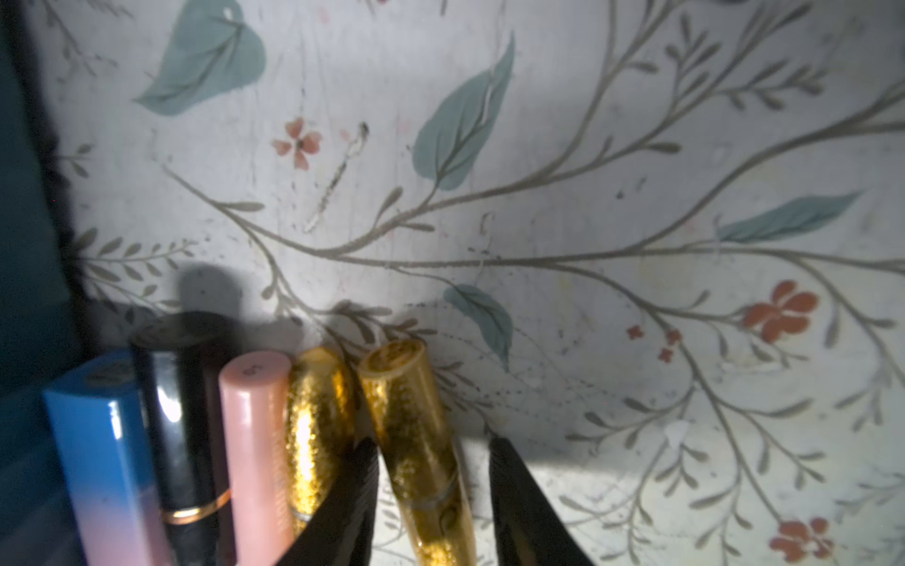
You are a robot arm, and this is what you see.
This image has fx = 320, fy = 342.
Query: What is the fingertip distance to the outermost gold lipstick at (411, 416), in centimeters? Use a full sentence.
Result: The Euclidean distance from the gripper fingertips to the outermost gold lipstick at (411, 416) is 2.6 centimeters.
